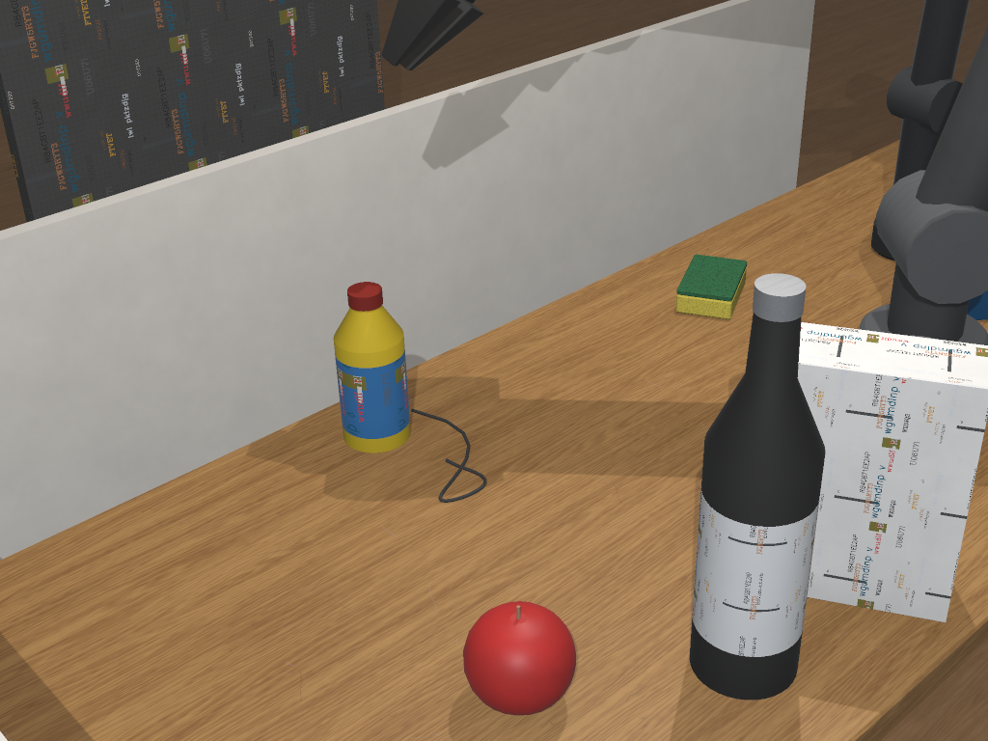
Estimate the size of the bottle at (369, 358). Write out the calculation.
True span ~ 15.6 cm
Edges: (364, 282), (377, 452)
Span in pixels = sqrt((377 - 364)**2 + (452 - 282)**2) = 170 px
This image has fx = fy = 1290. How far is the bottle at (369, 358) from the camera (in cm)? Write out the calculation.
Distance = focal length * true span / span in pixels = 1290 * 15.6 / 170 = 118.4 cm
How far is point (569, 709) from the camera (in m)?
0.885
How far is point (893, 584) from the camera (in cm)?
94.5
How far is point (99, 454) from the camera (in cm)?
140.8
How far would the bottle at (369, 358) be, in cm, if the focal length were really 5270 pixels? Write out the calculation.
Distance = focal length * true span / span in pixels = 5270 * 15.6 / 170 = 483.6 cm
